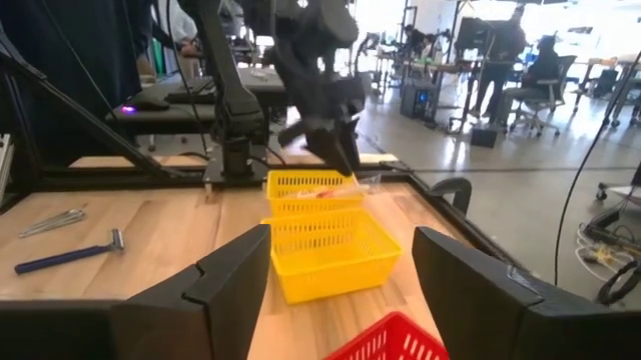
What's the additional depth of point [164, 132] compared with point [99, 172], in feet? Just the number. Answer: 0.9
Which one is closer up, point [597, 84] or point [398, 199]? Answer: point [398, 199]
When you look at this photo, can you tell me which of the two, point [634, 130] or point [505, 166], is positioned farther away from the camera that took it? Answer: point [634, 130]
